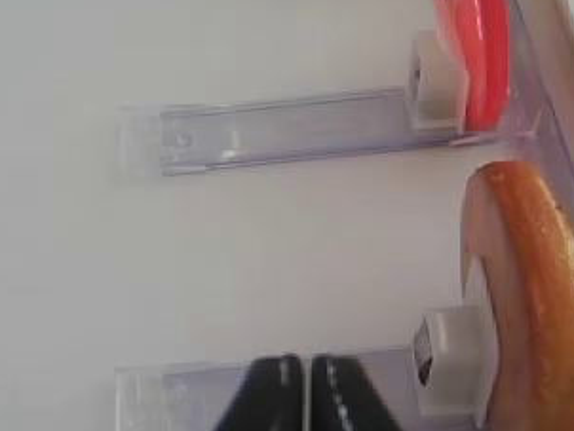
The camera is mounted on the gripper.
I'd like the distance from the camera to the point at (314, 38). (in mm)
Maybe 419 mm.

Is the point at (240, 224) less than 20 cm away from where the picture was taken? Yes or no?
No

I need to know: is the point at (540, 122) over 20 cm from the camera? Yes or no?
Yes

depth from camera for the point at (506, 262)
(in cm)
About 25.7 cm.

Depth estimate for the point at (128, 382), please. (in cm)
33.2 cm.

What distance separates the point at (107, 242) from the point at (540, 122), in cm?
Roughly 18.3 cm in a straight line.

